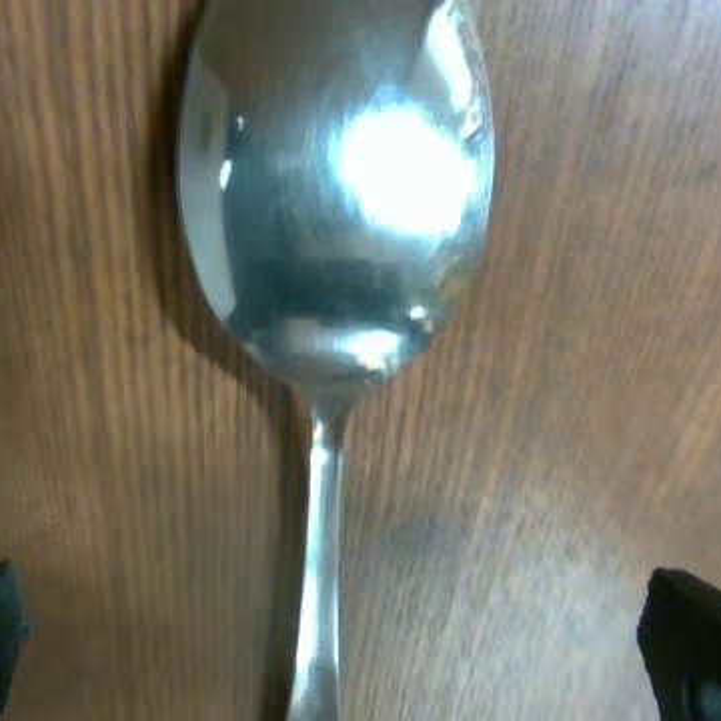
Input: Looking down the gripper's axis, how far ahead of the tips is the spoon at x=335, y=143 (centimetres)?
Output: 1.5 cm
